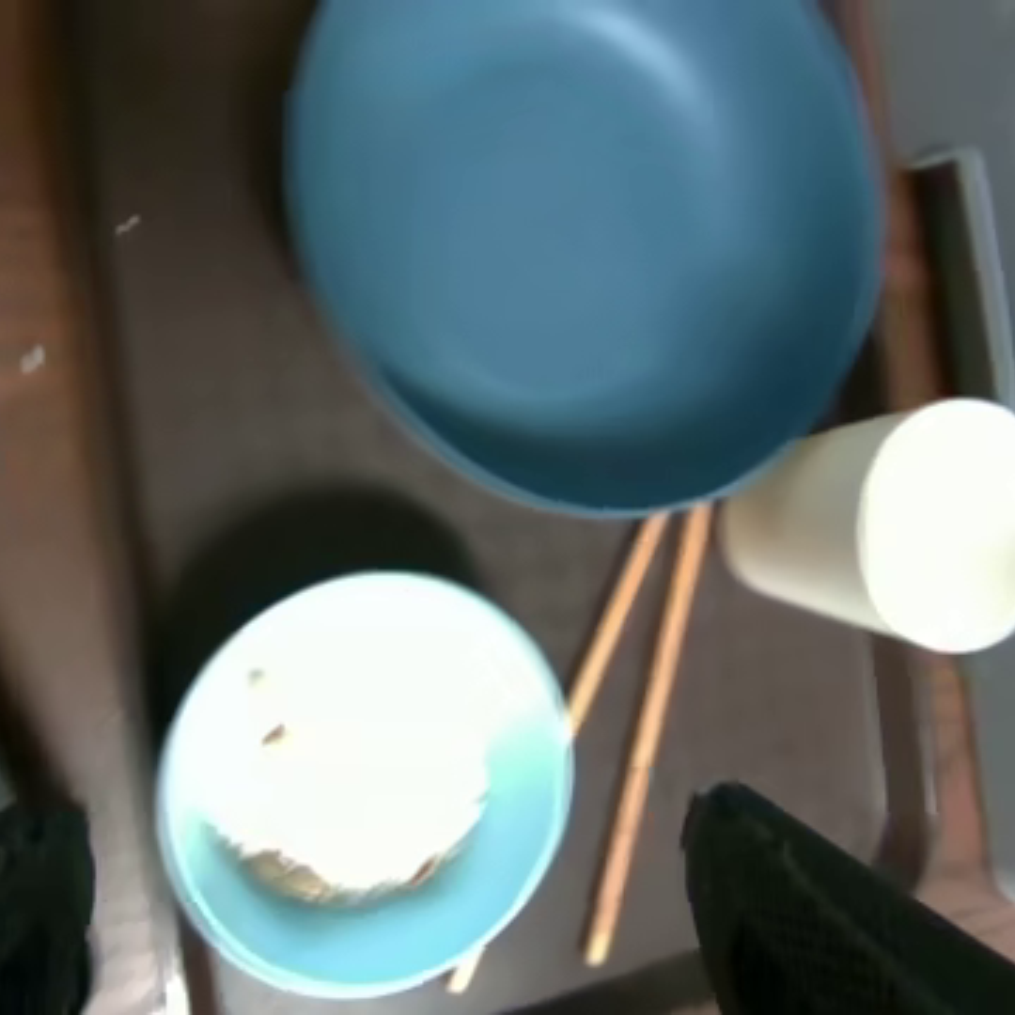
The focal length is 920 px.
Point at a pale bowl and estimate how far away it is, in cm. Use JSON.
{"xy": [435, 635], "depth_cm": 28.5}
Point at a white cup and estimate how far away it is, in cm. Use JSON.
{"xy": [900, 523], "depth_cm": 26.7}
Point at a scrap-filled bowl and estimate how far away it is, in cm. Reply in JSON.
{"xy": [356, 776], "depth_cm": 29.2}
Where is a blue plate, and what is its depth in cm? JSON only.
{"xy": [590, 226], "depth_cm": 33.0}
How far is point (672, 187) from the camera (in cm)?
33.6
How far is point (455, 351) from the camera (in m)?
0.315
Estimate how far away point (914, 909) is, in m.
0.065
